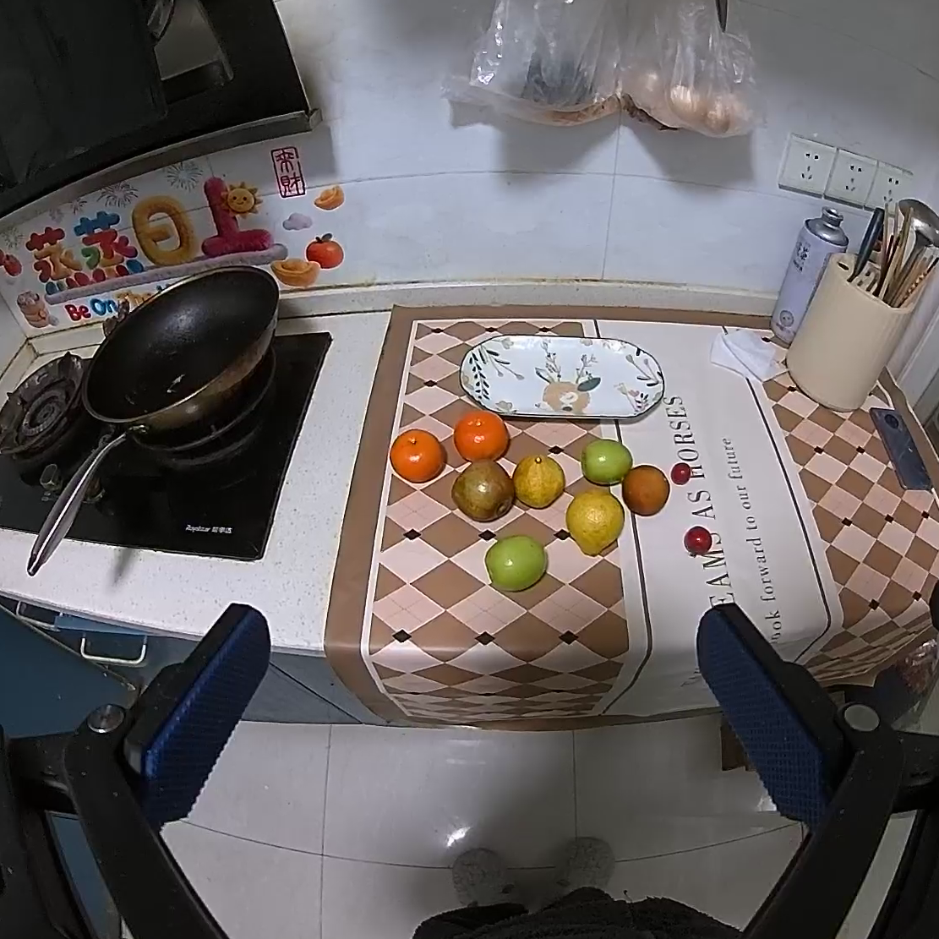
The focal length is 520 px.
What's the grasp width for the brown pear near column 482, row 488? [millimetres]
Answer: approx. 64 millimetres
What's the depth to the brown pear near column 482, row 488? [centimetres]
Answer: approx. 55.3 centimetres
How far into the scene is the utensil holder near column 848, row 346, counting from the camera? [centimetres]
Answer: approx. 59.8 centimetres
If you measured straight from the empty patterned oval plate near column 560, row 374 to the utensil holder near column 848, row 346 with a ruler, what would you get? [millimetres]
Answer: approx. 435 millimetres
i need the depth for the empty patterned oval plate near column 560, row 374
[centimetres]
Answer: approx. 72.3 centimetres
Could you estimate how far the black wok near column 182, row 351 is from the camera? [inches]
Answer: approx. 27.5 inches
